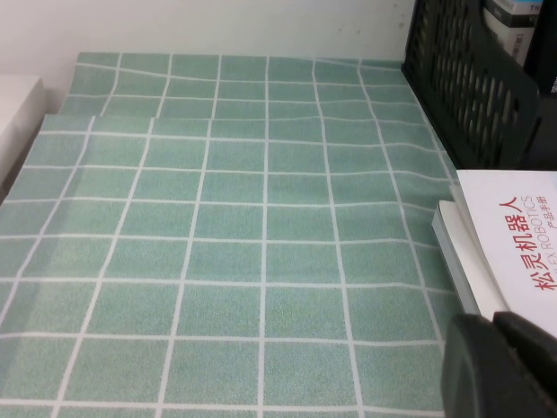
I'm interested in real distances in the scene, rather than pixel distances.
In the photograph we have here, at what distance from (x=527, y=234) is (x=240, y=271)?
6.56 inches

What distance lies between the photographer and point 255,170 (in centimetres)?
42.1

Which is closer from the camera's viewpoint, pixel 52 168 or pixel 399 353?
pixel 399 353

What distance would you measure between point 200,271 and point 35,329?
0.095 metres

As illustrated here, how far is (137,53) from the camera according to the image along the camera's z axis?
22.26 inches

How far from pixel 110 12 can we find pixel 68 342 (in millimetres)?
370

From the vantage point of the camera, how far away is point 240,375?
0.915 feet

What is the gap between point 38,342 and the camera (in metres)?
0.291

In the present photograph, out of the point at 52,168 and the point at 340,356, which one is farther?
the point at 52,168

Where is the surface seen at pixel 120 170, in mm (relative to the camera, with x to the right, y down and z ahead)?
(-119, -29, 415)

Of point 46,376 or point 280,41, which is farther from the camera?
point 280,41

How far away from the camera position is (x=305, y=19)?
563 millimetres

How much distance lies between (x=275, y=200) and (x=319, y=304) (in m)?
0.101

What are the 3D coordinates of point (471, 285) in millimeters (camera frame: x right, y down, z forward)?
(101, 40, 288)

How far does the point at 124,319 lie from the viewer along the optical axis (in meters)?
0.304

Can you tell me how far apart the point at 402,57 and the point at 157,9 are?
0.851ft

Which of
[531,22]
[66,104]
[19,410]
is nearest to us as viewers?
[19,410]

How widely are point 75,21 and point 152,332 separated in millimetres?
379

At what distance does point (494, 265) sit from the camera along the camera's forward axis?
291 mm

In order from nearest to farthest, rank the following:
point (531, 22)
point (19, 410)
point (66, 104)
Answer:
point (19, 410), point (531, 22), point (66, 104)

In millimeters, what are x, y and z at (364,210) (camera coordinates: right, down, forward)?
(61, 1, 385)

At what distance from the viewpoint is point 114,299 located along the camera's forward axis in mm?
315

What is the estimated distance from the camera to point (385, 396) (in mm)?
272
